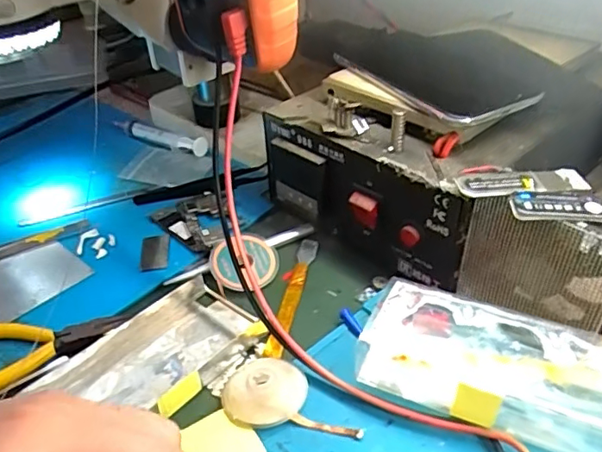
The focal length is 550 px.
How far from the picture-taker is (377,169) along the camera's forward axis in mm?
320

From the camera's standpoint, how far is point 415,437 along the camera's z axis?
0.27m

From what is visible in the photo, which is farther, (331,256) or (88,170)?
(88,170)

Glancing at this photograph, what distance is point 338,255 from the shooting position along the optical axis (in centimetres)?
38.2

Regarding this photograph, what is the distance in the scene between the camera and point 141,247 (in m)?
0.41

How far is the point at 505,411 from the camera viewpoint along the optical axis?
267 millimetres

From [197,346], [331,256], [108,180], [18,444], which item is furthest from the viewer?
[108,180]

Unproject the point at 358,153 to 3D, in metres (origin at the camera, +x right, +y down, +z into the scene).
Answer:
(0.035, -0.044, 0.330)

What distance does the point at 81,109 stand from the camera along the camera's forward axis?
0.56m

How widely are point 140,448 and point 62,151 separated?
1.346ft

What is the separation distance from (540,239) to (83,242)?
310 millimetres

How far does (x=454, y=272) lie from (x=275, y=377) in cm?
12.2

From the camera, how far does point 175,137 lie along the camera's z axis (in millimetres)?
500

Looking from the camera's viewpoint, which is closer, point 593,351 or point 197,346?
point 593,351

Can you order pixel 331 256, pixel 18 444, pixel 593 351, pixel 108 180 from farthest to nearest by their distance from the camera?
pixel 108 180 > pixel 331 256 > pixel 593 351 > pixel 18 444

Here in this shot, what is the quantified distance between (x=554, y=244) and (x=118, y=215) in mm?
312

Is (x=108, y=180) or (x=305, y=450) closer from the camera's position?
(x=305, y=450)

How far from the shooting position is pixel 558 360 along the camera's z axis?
261 millimetres

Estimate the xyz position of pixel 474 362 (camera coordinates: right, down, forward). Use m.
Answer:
(0.085, 0.067, 0.266)

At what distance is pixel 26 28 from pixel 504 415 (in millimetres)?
363

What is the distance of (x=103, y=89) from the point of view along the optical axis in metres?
0.60

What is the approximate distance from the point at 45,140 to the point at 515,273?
447 mm

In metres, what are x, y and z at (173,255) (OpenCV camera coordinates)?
(-0.092, 0.021, 0.394)
